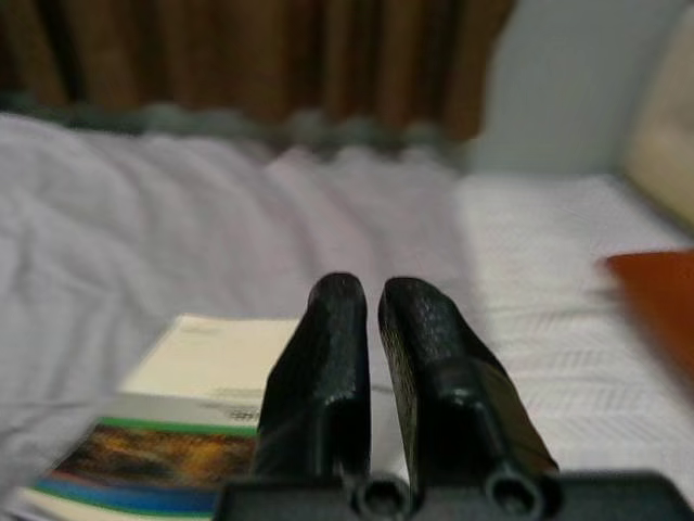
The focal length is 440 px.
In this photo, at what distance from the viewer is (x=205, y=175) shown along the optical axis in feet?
2.975

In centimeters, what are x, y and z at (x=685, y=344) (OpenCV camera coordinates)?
(38.2, 9.5, 48.6)

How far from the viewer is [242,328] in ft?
1.761

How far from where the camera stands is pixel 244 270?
25.37 inches

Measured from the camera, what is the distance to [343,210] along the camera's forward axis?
0.812m

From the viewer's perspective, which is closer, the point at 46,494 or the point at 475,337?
the point at 475,337

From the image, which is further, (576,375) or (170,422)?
(576,375)

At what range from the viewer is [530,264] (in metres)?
0.727

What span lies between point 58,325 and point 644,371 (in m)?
0.715

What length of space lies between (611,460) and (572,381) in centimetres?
10.2

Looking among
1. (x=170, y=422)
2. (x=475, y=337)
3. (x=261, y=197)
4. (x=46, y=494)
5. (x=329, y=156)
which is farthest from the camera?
(x=329, y=156)

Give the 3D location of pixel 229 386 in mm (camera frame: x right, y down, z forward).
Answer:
(-118, 129, 441)

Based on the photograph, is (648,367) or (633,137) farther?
(633,137)

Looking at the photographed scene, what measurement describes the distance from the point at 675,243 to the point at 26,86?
1.393m

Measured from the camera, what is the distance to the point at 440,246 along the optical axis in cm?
72.8

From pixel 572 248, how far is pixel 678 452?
0.411 metres

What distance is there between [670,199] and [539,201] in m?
0.238

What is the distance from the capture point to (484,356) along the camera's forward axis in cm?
7.1

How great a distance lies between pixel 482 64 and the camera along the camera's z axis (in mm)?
857

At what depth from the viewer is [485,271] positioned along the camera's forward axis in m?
0.706

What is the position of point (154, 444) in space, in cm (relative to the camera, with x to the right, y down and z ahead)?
(-16.6, 16.0, 37.8)

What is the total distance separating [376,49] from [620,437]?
79.9 centimetres

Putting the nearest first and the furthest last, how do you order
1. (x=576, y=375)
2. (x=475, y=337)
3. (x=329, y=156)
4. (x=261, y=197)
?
1. (x=475, y=337)
2. (x=576, y=375)
3. (x=261, y=197)
4. (x=329, y=156)
